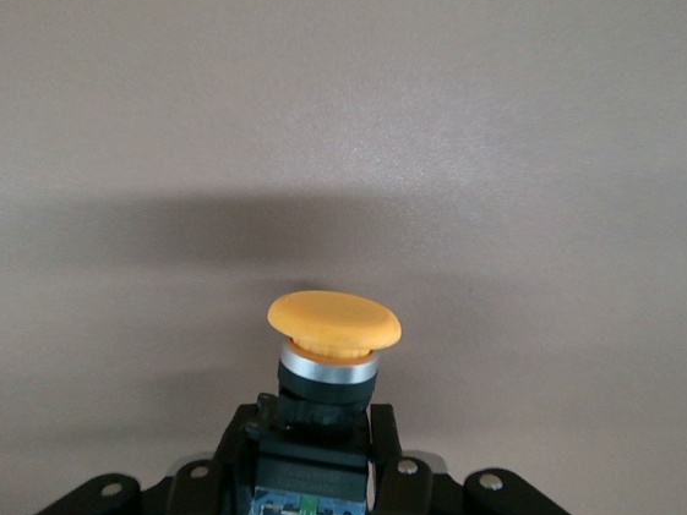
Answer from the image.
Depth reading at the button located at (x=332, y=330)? 5.1in.
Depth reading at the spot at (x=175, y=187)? 7.6in.
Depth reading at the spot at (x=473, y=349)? 8.1in.
